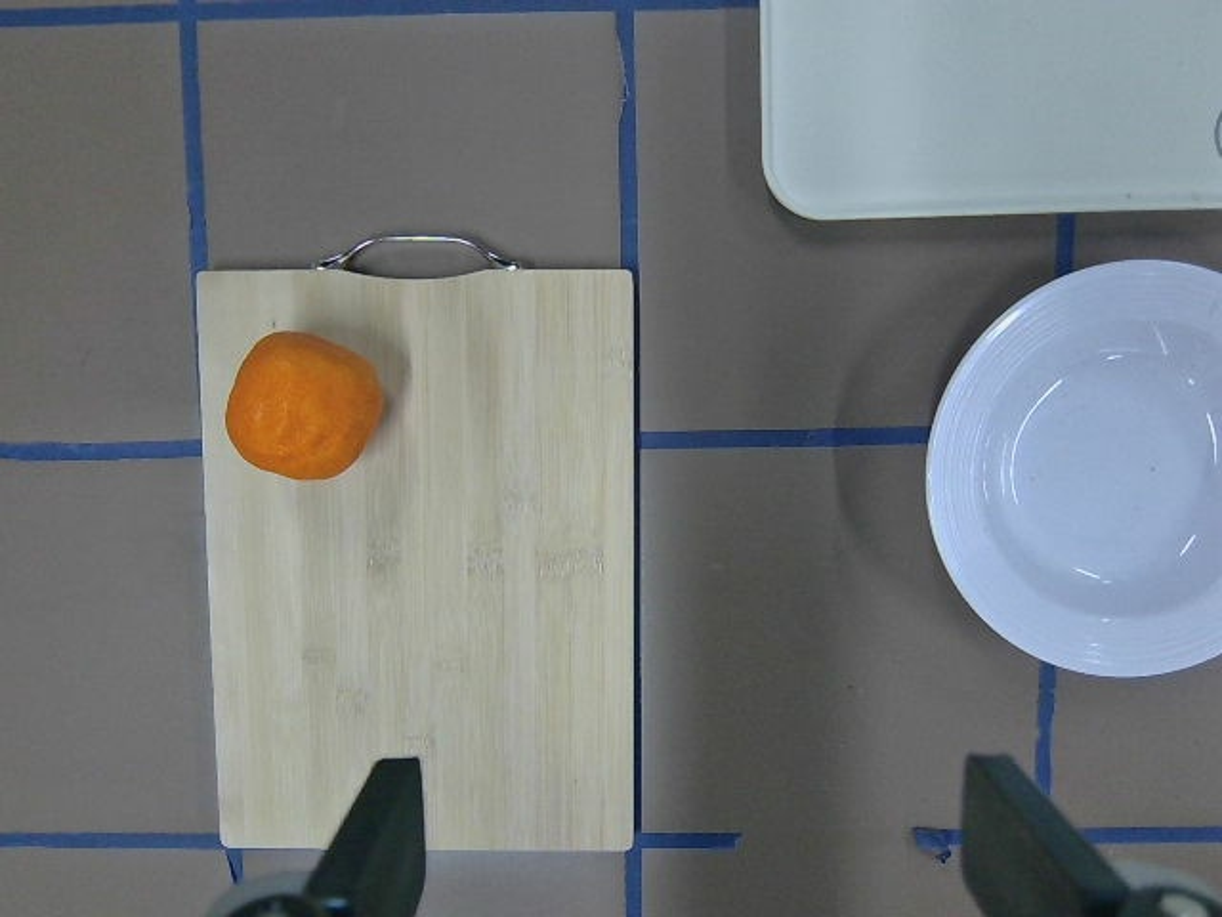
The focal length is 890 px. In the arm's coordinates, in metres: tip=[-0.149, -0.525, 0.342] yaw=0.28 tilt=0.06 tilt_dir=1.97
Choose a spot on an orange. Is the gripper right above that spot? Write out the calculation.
Orange: pixel (306, 405)
Where the gripper would land: (647, 530)
Gap right in the image ≈ -0.164 m
Gap up in the image ≈ 0.074 m
Image right, in the arm's axes = (cos(yaw), sin(yaw)) = (cos(0.28), sin(0.28)) = (0.961, 0.276)
Image up, in the arm's axes = (-sin(yaw), cos(yaw)) = (-0.276, 0.961)
Move = gap right · image right + gap up · image up = -0.164 · (0.961, 0.276) + 0.074 · (-0.276, 0.961) = (-0.178, 0.026) m
Target = tip + move = (-0.149, -0.525) + (-0.178, 0.026) = (-0.327, -0.499) m
Length of the move = √((-0.178)² + 0.026²) = 0.180 m
Lined up (within 0.02 m)? 0.180 ≥ 0.02, so no
